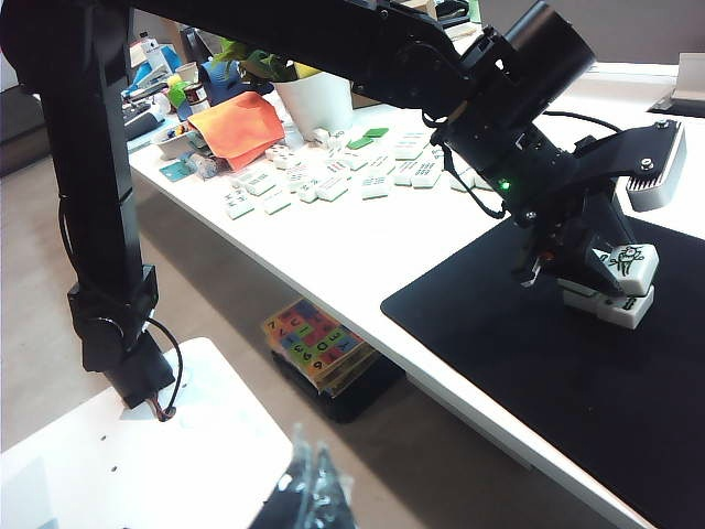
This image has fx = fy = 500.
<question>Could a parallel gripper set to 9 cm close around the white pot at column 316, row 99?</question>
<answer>Nope.</answer>
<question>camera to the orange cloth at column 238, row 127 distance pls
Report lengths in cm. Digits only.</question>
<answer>102.2</answer>
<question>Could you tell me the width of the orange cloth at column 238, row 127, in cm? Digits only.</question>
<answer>15.6</answer>
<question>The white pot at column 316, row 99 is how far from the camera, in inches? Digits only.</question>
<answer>38.8</answer>
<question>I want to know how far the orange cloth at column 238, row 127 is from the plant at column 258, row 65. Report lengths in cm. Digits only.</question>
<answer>13.0</answer>
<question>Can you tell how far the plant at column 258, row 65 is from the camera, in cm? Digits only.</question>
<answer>96.0</answer>
